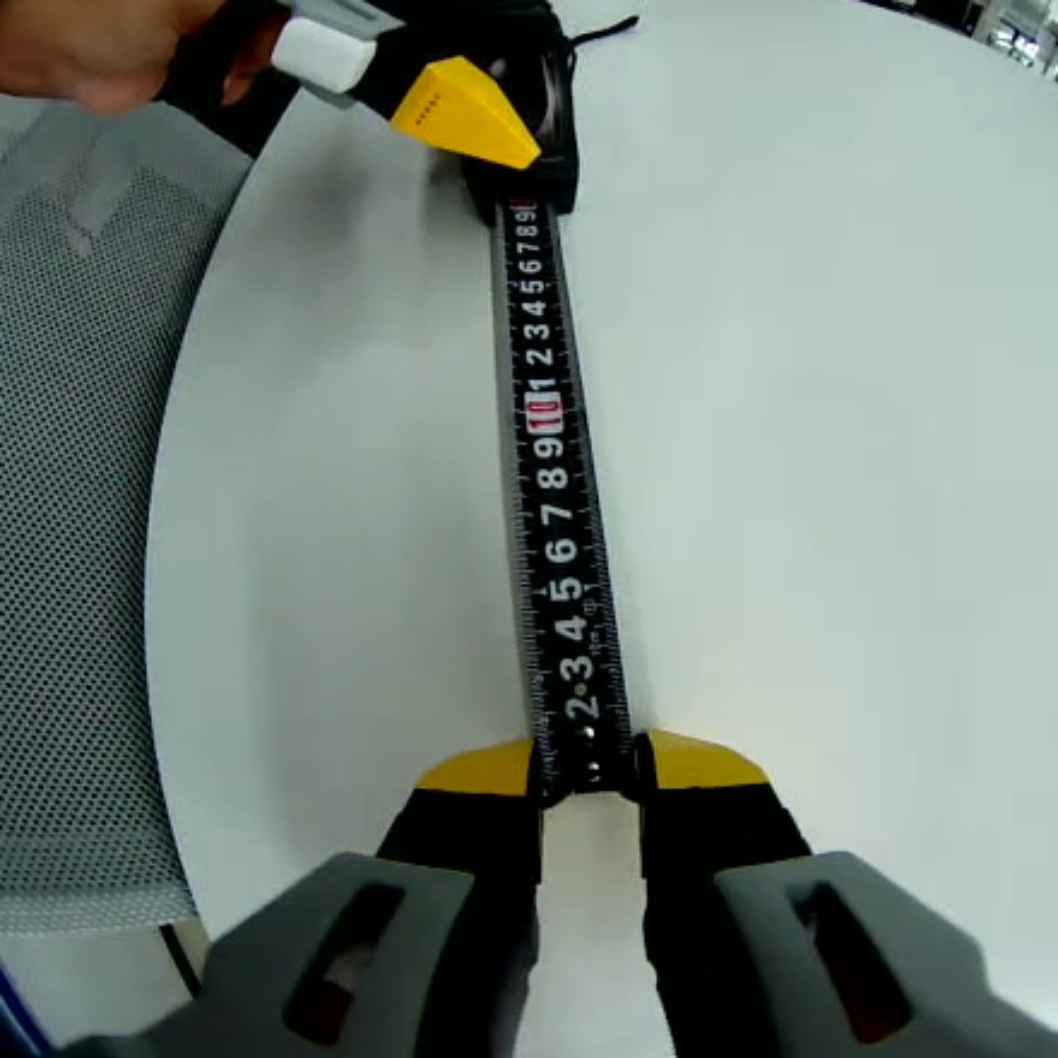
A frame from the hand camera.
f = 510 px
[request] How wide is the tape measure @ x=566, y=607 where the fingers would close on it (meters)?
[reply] About 0.022 m.
